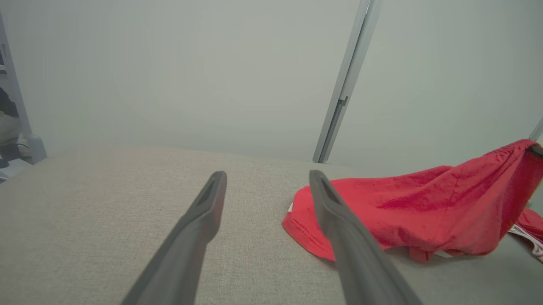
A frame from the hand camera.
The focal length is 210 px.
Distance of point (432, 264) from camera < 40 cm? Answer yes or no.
yes

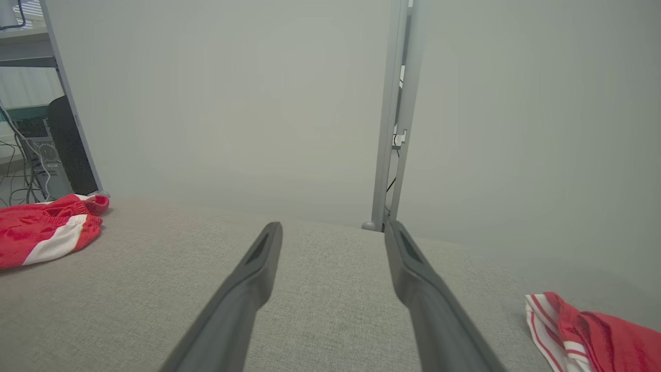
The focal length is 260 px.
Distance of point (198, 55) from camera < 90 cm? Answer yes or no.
yes

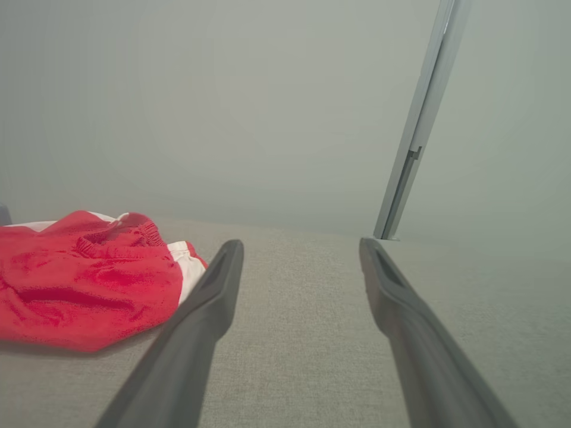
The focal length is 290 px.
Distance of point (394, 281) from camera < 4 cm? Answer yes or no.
no

